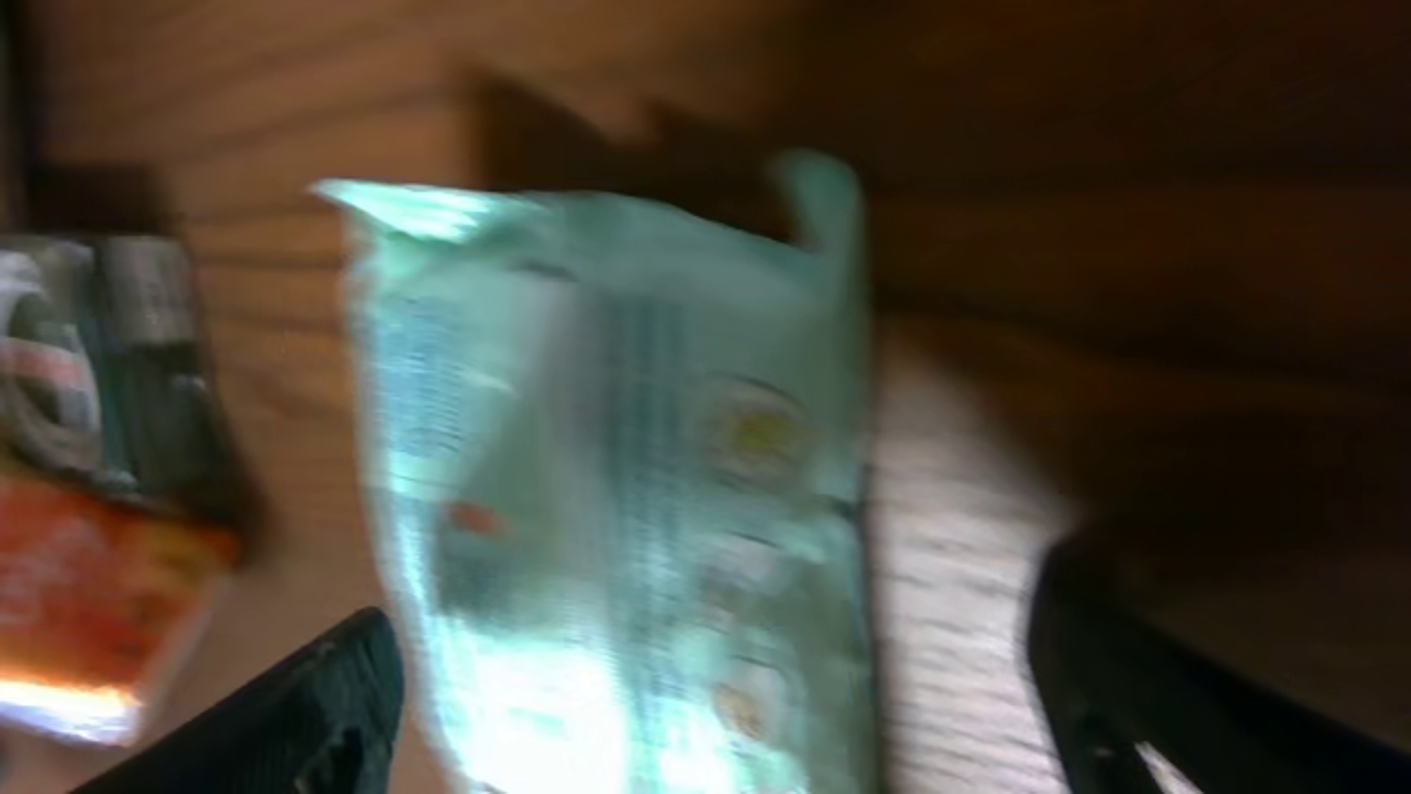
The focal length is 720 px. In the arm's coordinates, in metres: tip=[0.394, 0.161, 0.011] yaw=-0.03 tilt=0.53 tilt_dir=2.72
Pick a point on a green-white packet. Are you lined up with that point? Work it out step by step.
Green-white packet: pixel (614, 345)
Spot straight below the gripper: (710, 643)
Offset right in the picture: about -0.014 m
Offset up in the picture: about 0.040 m
Picture right, in the arm's axes = (cos(yaw), sin(yaw)) = (cos(-0.03), sin(-0.03)) = (1.000, -0.030)
Picture up, in the arm's axes = (-sin(yaw), cos(yaw)) = (0.030, 1.000)
Move = offset right * picture right + offset up * picture up = -0.014 * (1.000, -0.030) + 0.040 * (0.030, 1.000) = (-0.013, 0.040) m
New position = tip + move = (0.394, 0.161) + (-0.013, 0.040) = (0.381, 0.201) m
Distance to move = sqrt((-0.013)^2 + 0.040^2) = 0.042 m
Lined up (within 0.02 m)? 0.042 >= 0.02, so no
